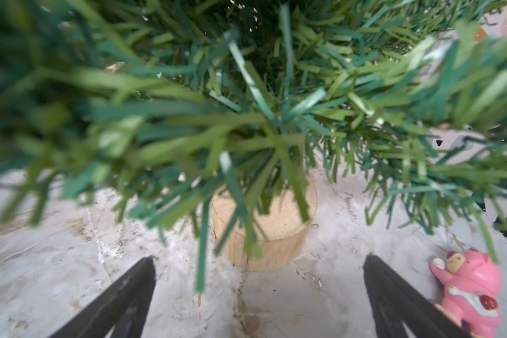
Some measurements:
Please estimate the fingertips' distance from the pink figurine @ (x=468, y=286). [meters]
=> 0.188 metres.
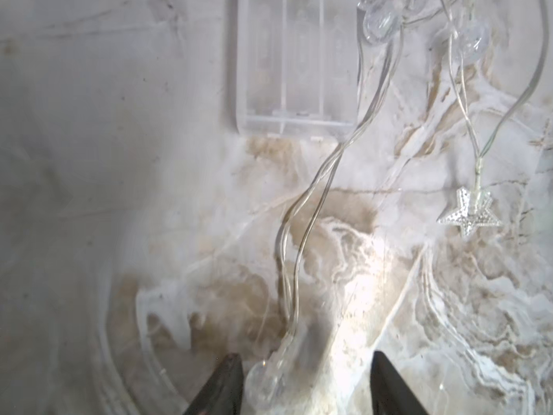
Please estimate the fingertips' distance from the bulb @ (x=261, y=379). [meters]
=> 0.032 metres.
